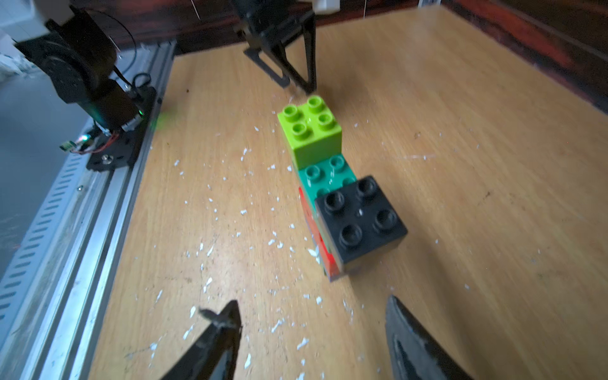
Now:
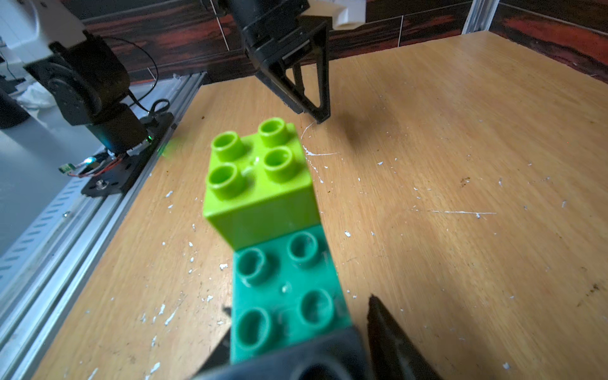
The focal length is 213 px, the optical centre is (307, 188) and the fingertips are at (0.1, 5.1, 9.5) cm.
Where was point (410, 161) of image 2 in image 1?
[378, 122]
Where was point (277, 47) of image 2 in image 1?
[277, 32]
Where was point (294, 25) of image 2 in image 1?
[286, 12]
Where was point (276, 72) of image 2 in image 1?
[276, 53]
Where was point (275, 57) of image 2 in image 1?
[275, 41]
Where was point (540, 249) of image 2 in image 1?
[460, 175]
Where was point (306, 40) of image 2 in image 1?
[299, 26]
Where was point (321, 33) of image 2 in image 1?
[310, 20]
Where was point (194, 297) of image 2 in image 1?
[226, 235]
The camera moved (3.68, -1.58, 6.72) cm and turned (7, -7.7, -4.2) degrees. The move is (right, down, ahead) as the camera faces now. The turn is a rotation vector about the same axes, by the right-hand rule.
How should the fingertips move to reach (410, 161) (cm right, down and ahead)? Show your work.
Match in image 1: (378, 122)
Lens distortion: small
Without the rotation = (378, 122) rotated by (-7, 7.7, 4.2) degrees = (413, 153)
Disparity in y = 153 - 161 = -8 px, too small to triangulate
Depth by eye: about 27.1 cm
Right of the camera: about 13.0 cm
Down from the camera: about -3.2 cm
Offset = (right, down, depth) - fingertips = (13.0, -3.2, 27.1) - (0.1, 5.1, 9.5) = (12.9, -8.3, 17.6) cm
Between the fingers? no
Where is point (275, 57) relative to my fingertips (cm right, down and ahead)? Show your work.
Match in image 1: (275, 41)
Lens distortion: small
Without the rotation = (275, 41) rotated by (-7, 7.7, 4.2) degrees = (314, 77)
Disparity in x = 314 - 275 = 39 px
Pixels from centre = 314 - 307 = 7 px
Depth = (focal length * move right - pixels from centre * move ahead) / disparity = (213 * 3.68 - 7 * 6.72) / 39 = (783.84 - 47.04) / 39 = 736.8 / 39 = 18.9 cm
Right of the camera: about -2.9 cm
Down from the camera: about -10.9 cm
Offset = (right, down, depth) - fingertips = (-2.9, -10.9, 18.9) - (0.1, 5.1, 9.5) = (-3.0, -16.0, 9.4) cm
Between the fingers? no
